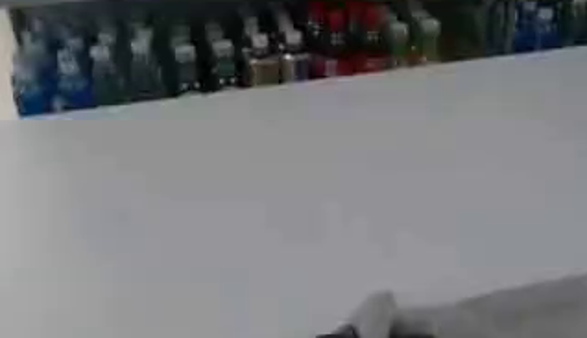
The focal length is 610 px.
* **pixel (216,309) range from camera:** 227 millimeters
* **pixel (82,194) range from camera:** 296 millimeters
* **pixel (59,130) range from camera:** 351 millimeters
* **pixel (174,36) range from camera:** 1184 millimeters
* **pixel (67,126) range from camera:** 355 millimeters
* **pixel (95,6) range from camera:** 1183 millimeters
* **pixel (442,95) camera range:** 364 millimeters
